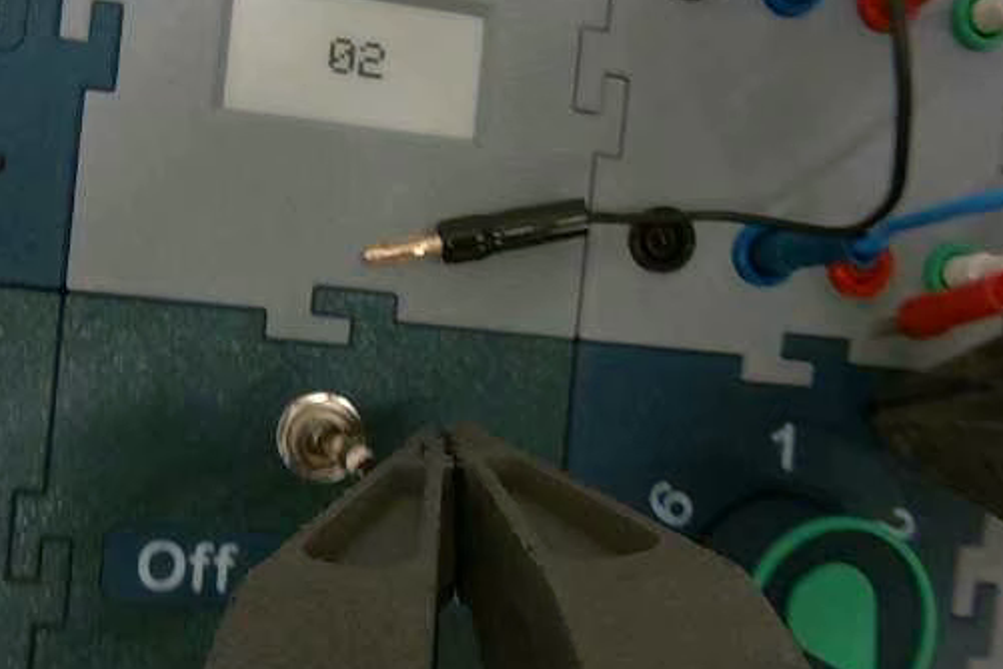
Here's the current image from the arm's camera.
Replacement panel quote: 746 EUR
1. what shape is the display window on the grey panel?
Rectangular
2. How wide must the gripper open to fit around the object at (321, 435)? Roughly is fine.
approx. 18 mm
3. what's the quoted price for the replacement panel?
746 EUR
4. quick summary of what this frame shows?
A dark gripper with its jaws together is in front of a grey, green and blue panel that has a small display, a metal toggle switch, a green knob, coloured sockets and plug leads.
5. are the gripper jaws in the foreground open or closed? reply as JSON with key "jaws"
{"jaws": "closed"}
